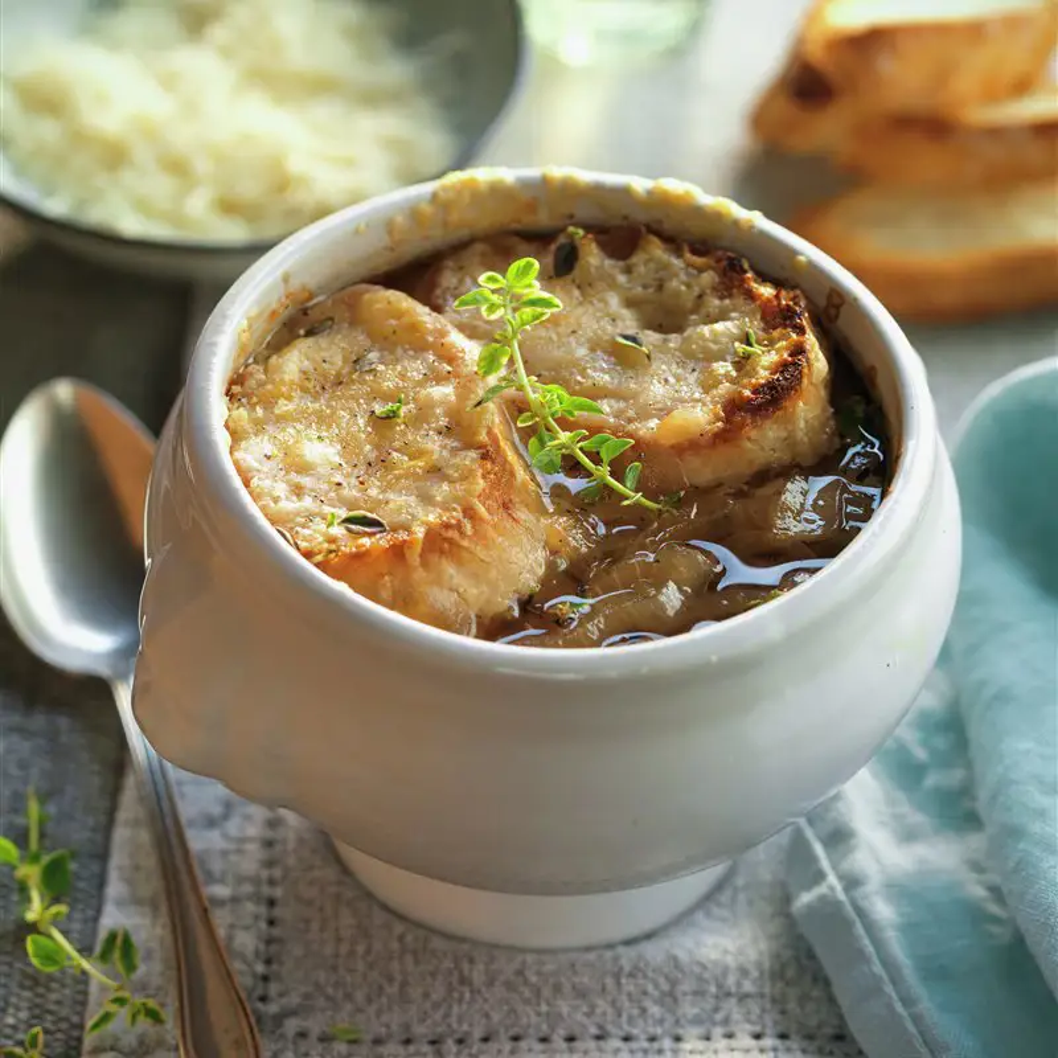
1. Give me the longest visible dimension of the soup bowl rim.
Judging from the image, the soup bowl rim is about 11.4 cm long.
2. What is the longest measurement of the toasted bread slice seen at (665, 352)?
Tip to tip, the toasted bread slice seen at (665, 352) measures about 7.0 cm.
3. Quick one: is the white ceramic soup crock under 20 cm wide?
Yes
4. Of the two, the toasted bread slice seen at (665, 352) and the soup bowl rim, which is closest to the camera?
Of the toasted bread slice seen at (665, 352) and the soup bowl rim, the camera is closer to the soup bowl rim.
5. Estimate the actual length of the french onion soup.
Judging from the image, the french onion soup is about 10.7 cm long.
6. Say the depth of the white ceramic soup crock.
From where the picture was taken, the white ceramic soup crock is about 34.1 cm away.
